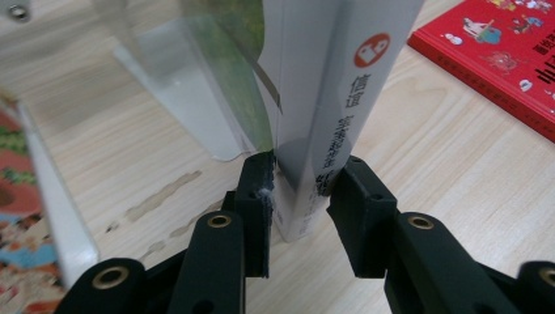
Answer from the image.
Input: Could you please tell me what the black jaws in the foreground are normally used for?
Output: Gripping and holding objects
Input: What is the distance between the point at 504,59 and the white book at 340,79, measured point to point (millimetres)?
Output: 227 mm
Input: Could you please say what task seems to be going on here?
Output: Picking up or placing a book
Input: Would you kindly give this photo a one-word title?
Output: Grasp
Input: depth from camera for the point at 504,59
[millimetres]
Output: 209 mm
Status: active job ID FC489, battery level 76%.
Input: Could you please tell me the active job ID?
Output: The active job ID is FC489.
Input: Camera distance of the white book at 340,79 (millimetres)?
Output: 55 mm
